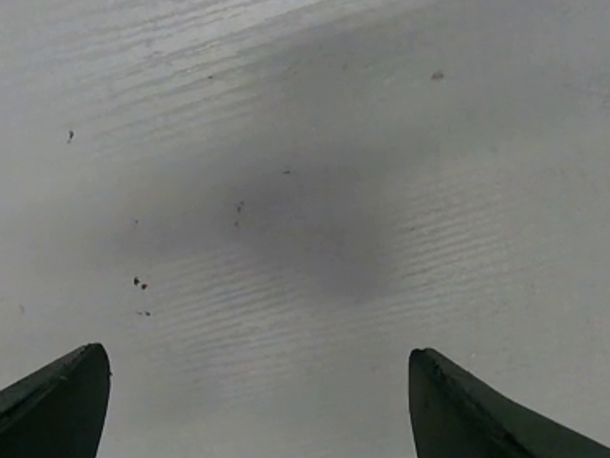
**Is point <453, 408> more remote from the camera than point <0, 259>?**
Nope.

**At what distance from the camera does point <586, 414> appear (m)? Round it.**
Roughly 0.22 m.

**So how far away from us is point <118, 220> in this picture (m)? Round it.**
Roughly 0.20 m.

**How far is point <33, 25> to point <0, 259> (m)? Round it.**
Roughly 0.07 m.

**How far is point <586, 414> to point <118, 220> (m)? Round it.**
Roughly 0.17 m.

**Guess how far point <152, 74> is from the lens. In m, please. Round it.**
Roughly 0.19 m.

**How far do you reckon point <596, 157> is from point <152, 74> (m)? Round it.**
Roughly 0.14 m.

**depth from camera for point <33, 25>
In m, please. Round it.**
Roughly 0.19 m.

